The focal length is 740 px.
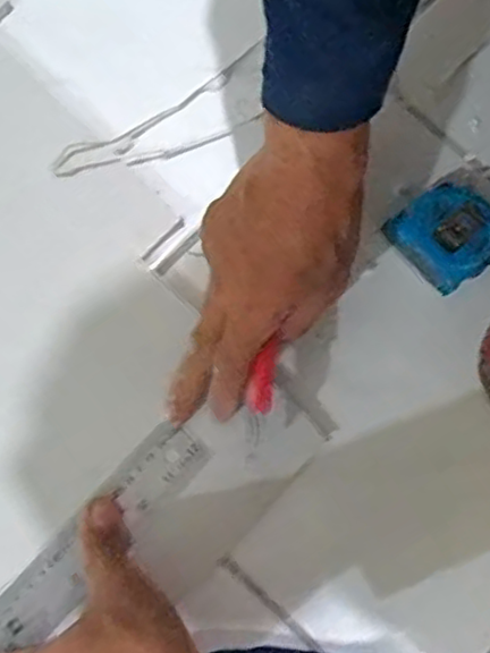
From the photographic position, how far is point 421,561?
0.458 m

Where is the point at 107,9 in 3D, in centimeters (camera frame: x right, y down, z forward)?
(-9.8, -22.5, 50.8)

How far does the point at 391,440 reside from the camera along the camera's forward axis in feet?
1.529

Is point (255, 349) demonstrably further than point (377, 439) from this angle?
No

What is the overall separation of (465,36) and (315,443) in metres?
0.303

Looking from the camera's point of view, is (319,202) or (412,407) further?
(412,407)

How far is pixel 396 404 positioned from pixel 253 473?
101mm

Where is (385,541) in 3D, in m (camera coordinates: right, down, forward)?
(0.085, 0.130, 0.458)

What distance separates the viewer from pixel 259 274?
37.8cm

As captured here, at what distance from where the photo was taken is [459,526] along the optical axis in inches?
18.20

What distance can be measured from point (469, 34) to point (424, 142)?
3.59 inches

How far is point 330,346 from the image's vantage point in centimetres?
47.8

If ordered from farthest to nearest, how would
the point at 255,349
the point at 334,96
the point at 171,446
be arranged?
the point at 171,446
the point at 255,349
the point at 334,96

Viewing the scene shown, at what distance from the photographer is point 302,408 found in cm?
46.3

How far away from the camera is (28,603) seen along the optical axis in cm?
43.0

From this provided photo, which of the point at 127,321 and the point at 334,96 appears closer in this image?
the point at 334,96

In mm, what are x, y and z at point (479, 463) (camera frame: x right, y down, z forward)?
(145, 84, 467)

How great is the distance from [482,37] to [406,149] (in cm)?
10.6

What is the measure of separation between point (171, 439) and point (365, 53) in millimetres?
244

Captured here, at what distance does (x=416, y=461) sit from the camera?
0.467 m

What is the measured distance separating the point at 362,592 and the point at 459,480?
0.297 feet

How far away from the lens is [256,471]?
1.465ft

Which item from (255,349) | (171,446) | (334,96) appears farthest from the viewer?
(171,446)
